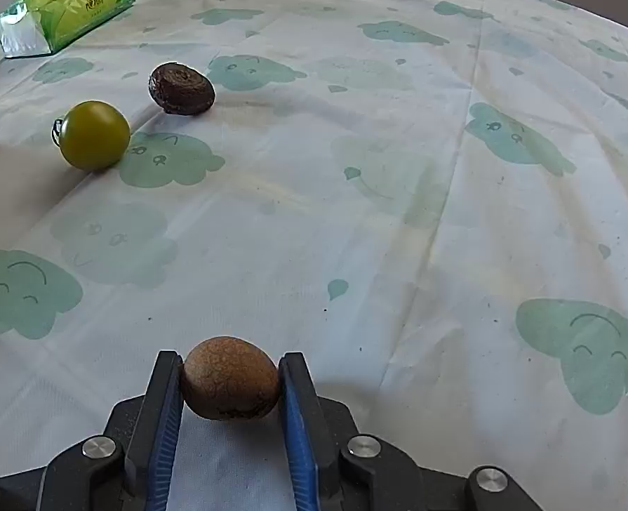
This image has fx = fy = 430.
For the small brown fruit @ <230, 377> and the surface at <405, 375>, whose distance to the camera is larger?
The surface at <405, 375>
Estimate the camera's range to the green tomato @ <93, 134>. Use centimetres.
18.0 cm
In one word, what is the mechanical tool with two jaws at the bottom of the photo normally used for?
Gripping
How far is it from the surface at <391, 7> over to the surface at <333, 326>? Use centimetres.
32.5 cm
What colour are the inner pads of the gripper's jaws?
Blue
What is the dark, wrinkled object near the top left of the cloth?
It is a dark brown, wrinkled, roundish object that looks like a dried fruit or mushroom.
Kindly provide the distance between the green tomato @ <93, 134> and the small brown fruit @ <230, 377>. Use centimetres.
14.4 cm
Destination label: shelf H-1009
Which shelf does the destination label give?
The destination label gives shelf H-1009.
